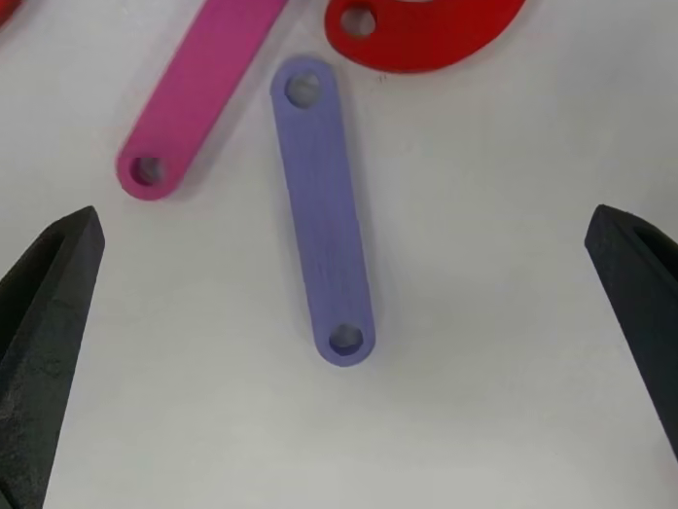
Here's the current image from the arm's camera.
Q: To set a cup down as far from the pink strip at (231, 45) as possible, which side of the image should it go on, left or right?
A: Right
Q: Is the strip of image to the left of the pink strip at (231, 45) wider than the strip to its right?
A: No
